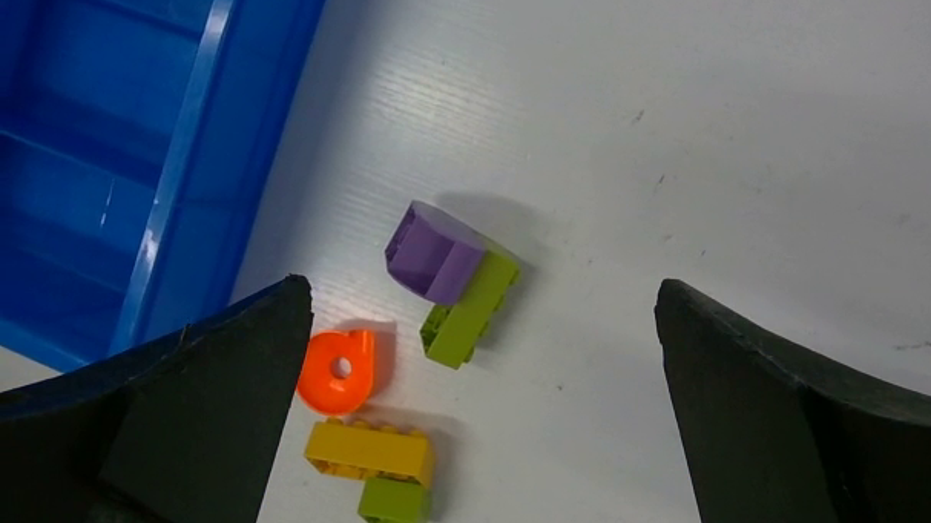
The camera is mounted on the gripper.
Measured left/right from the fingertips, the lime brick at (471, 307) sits 0.4 inches left.
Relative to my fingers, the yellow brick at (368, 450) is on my left.
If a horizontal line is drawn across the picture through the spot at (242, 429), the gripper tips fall above it.
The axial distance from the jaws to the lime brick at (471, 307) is 3.0 inches.
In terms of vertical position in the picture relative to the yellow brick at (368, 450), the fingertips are further up.
